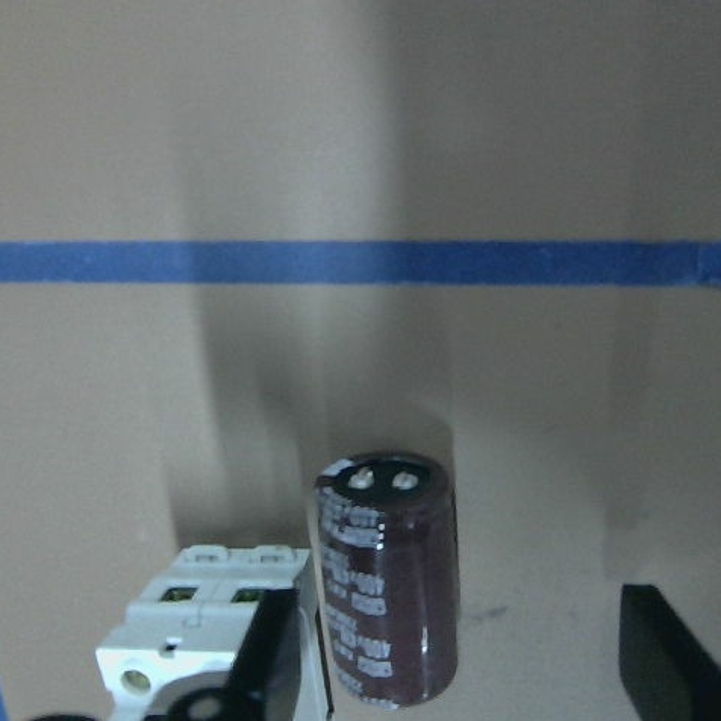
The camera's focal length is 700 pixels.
If the photo were rotated 180 degrees, which side of the white breaker would the capacitor be on, right or left? left
Which side of the capacitor, right or left from the camera's view, can a gripper come in from sideways with no risk of bumping the white breaker? right
